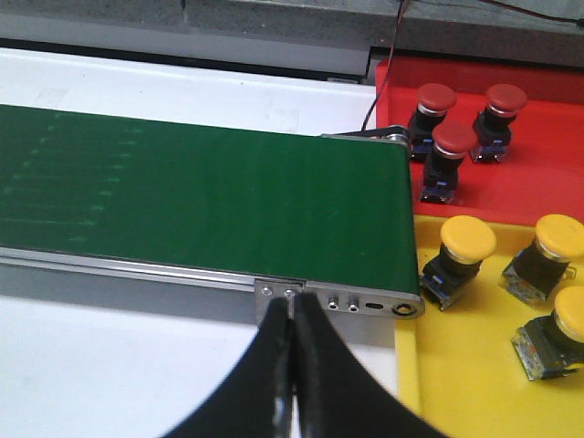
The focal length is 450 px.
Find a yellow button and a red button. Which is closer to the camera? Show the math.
Yellow button: at (471, 241), depth ≈ 31.2 cm
Red button: at (436, 96), depth ≈ 42.5 cm
Depths: 31.2 < 42.5
Answer: yellow button
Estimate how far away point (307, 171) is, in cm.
36.5
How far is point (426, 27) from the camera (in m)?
0.497
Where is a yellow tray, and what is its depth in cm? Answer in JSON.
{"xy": [463, 380], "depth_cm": 32.6}
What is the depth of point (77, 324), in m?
0.350
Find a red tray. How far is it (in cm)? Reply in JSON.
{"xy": [538, 182], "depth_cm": 45.9}
